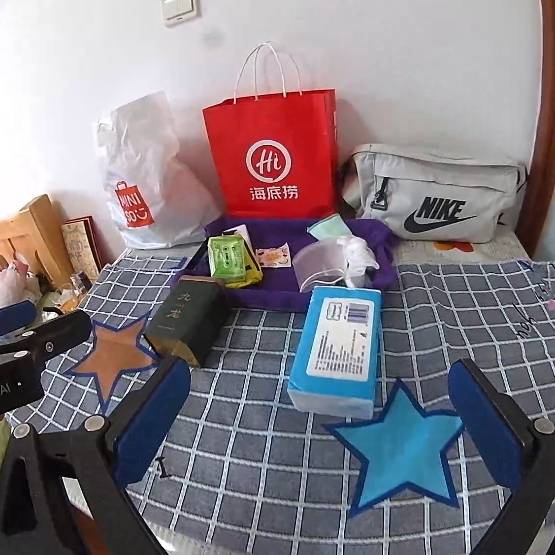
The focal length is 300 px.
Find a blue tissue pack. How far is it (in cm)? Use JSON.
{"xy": [333, 369], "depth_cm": 30.5}
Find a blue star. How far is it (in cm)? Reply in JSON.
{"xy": [402, 446], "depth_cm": 27.7}
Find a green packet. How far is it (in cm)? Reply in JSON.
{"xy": [227, 249], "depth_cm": 46.9}
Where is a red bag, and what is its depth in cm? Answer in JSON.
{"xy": [273, 146], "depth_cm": 50.6}
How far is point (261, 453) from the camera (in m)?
0.28
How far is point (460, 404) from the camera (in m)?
0.10
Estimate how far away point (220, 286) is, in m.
0.42
